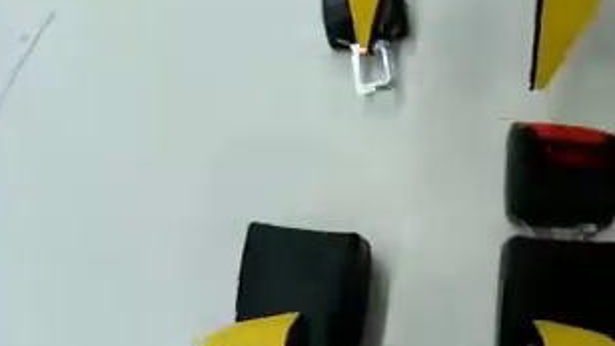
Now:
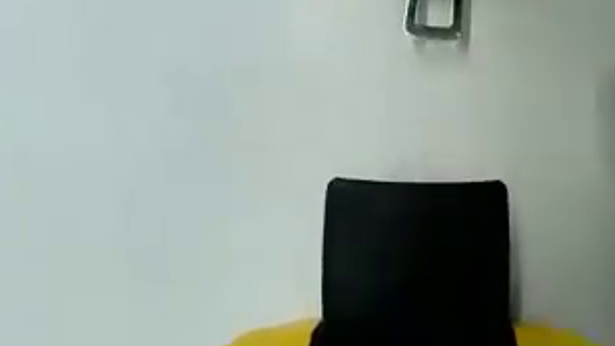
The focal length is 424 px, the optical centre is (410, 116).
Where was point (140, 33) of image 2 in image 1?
[164, 88]
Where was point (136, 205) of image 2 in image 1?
[148, 214]
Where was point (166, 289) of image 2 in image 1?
[160, 274]
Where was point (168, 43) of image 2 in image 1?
[184, 99]
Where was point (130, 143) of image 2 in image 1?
[149, 169]
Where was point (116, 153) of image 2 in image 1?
[138, 175]
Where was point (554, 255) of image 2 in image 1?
[437, 284]
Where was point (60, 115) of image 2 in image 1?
[98, 142]
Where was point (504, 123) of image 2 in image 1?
[413, 180]
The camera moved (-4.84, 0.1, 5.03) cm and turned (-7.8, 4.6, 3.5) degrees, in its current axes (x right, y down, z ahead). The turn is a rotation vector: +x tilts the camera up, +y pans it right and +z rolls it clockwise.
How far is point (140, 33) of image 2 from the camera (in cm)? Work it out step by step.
Same point in image 1: (164, 88)
Lens distortion: too large to triangulate
Depth by eye ≈ 17.5 cm
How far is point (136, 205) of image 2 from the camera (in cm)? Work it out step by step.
Same point in image 1: (148, 214)
Lens distortion: too large to triangulate
Depth by eye ≈ 14.3 cm
